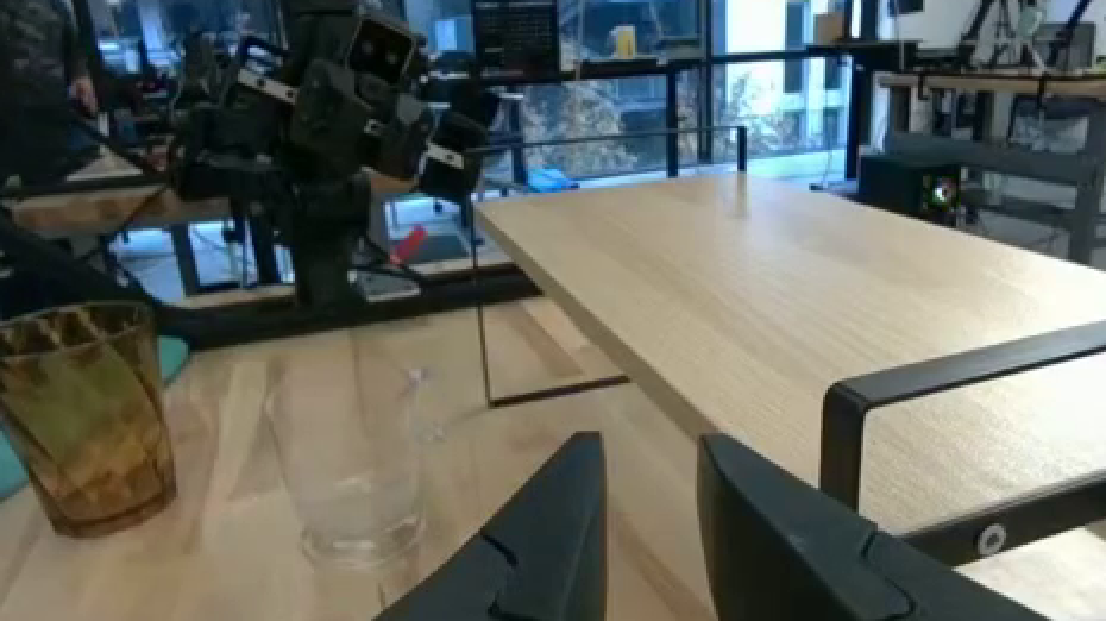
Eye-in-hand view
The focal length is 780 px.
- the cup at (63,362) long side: 13.0 cm
